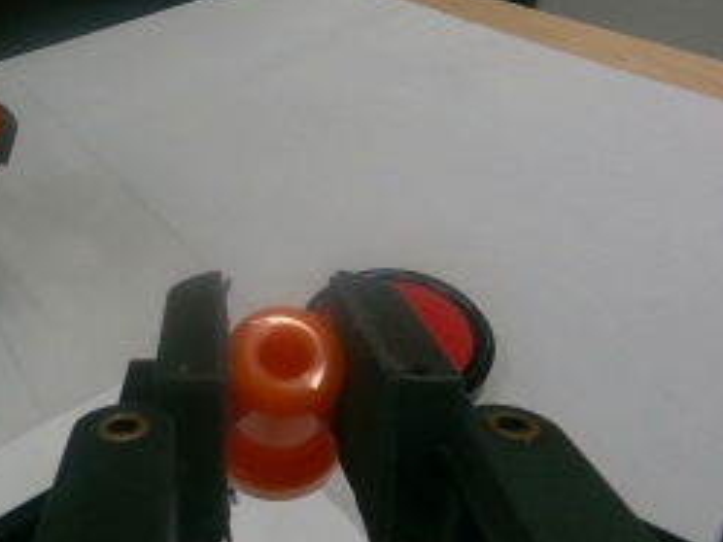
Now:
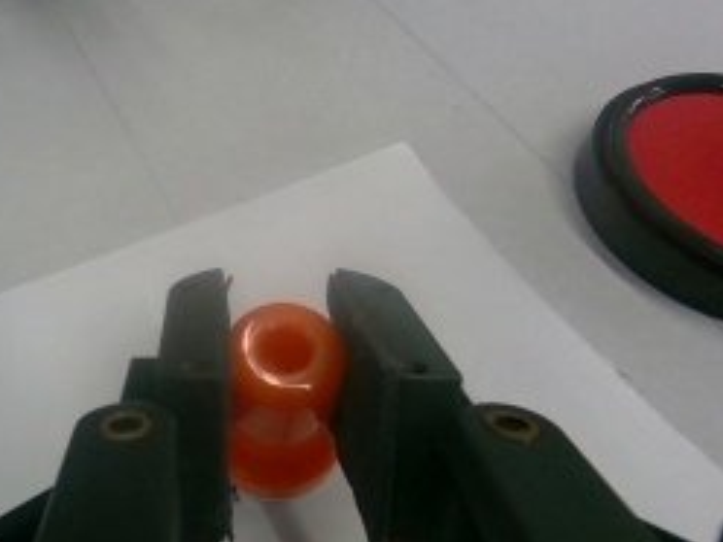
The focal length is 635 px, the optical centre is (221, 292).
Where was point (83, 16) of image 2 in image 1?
out of view
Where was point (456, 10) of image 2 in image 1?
[235, 243]
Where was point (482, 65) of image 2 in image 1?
[248, 280]
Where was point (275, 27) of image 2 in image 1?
[115, 275]
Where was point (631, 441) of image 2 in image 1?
[310, 512]
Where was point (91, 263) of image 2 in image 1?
out of view
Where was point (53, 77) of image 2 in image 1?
out of view
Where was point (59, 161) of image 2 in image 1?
out of view
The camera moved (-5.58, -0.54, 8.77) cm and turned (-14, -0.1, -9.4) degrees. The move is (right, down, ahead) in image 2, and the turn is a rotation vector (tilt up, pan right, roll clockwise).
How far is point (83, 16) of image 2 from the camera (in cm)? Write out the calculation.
Same point in image 1: out of view, so can't triangulate
Estimated depth ≈ 19.2 cm
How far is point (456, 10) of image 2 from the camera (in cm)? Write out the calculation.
Same point in image 1: (235, 243)
Lens distortion: small
Without the rotation = (235, 243) rotated by (14, 0.1, 9.4) degrees = (258, 85)
Disparity in x = 258 - 456 = -198 px
Pixels from centre = 258 - 221 = 37 px
Depth = (focal length · move right - pixels from centre · move ahead) / disparity = (635 · (-5.58) - 37 · 8.77) / (-198) = (-3543.3 - 324.49) / (-198) = -3867.79 / (-198) = 19.5 cm
